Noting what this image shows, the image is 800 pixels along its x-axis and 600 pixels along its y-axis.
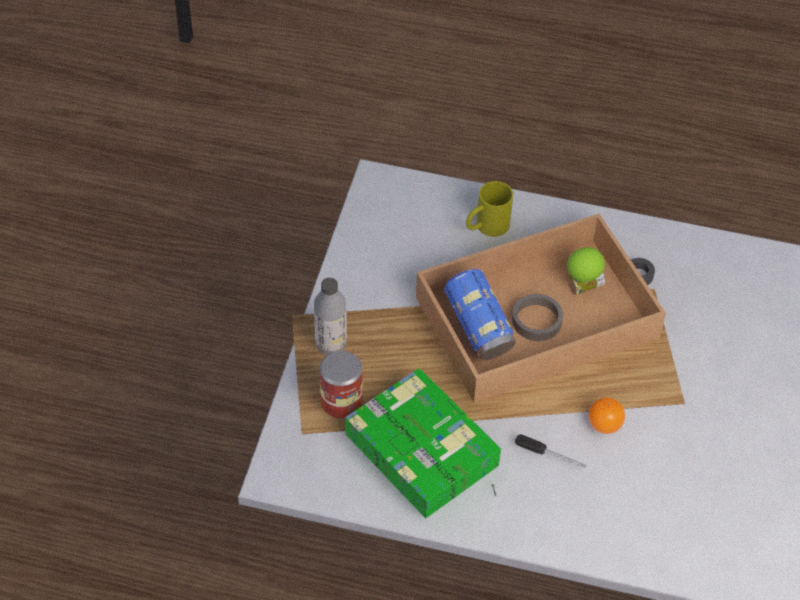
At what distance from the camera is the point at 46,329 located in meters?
3.82

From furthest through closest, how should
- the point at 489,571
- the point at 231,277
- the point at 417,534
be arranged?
the point at 231,277 > the point at 489,571 > the point at 417,534

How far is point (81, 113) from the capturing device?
4.28m

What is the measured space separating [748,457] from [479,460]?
48.3 centimetres

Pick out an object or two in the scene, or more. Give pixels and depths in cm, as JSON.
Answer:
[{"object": "can", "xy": [340, 383], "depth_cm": 265.9}]

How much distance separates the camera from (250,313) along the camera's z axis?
386.7 cm

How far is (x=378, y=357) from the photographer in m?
2.83

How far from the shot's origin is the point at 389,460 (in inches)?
103.38

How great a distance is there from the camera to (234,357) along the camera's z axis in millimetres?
3784

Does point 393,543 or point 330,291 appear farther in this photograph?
point 393,543

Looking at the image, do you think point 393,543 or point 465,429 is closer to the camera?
point 465,429

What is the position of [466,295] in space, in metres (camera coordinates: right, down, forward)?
(0.119, -0.008, 2.776)

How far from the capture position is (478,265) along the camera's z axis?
290.8 centimetres

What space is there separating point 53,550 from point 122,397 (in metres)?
0.43

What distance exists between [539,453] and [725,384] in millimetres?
381

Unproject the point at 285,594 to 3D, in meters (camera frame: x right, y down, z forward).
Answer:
(-0.251, 0.645, 3.394)

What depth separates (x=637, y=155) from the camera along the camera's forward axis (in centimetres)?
422.6

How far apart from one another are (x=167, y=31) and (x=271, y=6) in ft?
1.04
